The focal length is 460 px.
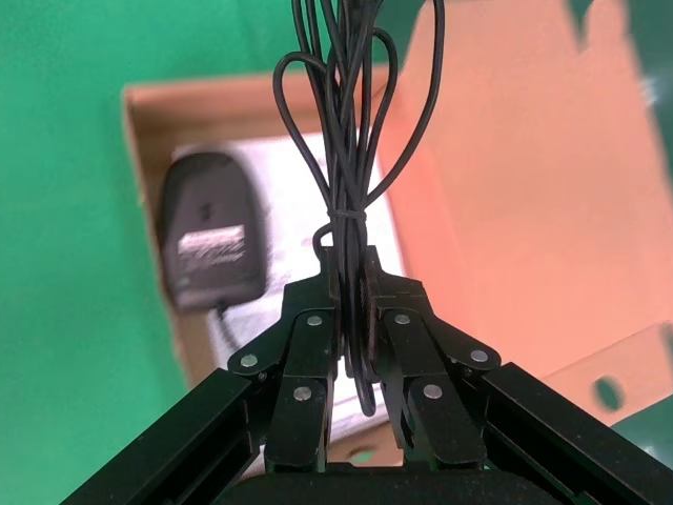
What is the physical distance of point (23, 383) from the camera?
239 millimetres

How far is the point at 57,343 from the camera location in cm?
24.8

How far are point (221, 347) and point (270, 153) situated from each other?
0.445 feet

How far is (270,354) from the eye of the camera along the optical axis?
104 millimetres

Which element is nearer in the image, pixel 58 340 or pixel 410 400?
pixel 410 400

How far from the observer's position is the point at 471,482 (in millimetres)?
66

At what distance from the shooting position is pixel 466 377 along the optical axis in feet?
0.33

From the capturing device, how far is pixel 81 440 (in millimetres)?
246

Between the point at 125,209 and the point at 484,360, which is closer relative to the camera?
the point at 484,360

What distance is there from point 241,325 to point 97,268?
92 mm

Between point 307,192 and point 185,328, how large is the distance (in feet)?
0.41

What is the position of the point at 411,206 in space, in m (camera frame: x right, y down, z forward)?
(0.055, -0.033, 0.338)

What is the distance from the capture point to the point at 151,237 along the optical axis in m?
0.26

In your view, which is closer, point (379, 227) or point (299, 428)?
point (299, 428)

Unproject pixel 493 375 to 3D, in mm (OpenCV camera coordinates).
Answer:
(33, 26, 97)

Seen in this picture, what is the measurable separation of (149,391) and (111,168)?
13.7 cm

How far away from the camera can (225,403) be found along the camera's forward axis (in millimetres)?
88
